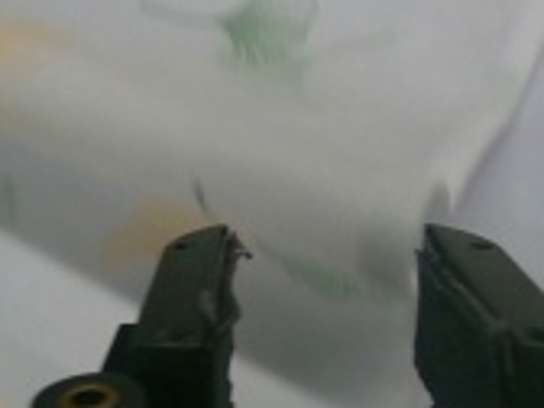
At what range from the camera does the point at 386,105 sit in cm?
24.2

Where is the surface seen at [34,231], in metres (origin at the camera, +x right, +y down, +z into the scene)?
(-0.075, 0.009, 0.220)

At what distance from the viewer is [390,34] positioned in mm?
262

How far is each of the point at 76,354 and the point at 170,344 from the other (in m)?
0.127

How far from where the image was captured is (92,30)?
28.2 centimetres

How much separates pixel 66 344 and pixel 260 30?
0.140 metres

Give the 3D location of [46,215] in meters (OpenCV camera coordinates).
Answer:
(-0.072, 0.004, 0.224)

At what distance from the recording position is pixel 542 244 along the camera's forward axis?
202mm

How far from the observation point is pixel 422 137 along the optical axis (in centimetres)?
23.2

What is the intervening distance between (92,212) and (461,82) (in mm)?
131

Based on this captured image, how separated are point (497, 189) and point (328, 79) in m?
0.073

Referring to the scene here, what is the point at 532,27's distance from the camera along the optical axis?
0.840 feet

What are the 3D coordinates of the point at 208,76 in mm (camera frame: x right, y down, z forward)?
(-23, -46, 260)

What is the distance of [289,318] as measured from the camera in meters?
0.195

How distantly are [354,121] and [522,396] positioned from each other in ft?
0.566

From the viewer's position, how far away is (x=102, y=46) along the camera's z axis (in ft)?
0.896

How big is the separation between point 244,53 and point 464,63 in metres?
0.079

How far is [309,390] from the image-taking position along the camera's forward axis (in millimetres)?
182
